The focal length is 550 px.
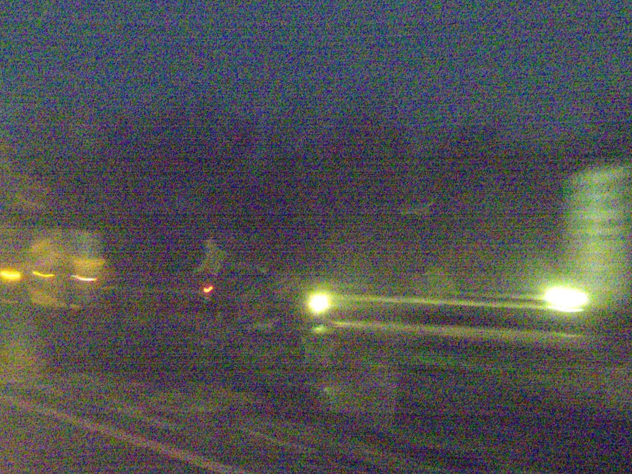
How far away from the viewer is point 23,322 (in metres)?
13.8

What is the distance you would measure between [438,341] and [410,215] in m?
37.6

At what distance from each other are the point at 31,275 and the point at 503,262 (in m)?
37.7

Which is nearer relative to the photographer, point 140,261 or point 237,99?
point 237,99

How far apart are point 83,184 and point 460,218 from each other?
46.4 m

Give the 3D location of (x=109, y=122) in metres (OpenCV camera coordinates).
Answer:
(-1.09, -0.59, 2.81)

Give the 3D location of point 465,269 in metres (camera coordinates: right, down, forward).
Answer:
(12.02, 2.57, 46.42)

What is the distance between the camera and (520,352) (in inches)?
555

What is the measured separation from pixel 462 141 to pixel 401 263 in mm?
32003

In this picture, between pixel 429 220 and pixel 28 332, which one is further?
pixel 429 220

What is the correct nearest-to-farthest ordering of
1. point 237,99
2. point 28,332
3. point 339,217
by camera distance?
point 237,99 < point 28,332 < point 339,217

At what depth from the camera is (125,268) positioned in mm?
49466

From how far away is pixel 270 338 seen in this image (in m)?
14.5

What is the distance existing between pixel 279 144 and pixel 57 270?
35.3 m

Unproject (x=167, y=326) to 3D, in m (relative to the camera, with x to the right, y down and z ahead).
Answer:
(-4.24, 2.48, 15.30)

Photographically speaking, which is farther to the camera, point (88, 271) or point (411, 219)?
point (411, 219)

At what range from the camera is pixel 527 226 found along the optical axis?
178 ft

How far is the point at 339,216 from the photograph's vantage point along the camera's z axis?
73862 millimetres

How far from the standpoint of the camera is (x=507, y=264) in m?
49.1

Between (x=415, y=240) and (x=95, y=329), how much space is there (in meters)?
40.8

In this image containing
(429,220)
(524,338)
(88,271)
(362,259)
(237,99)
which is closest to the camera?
(237,99)

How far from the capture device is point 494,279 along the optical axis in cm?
4691

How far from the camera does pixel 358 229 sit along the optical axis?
64.5 metres
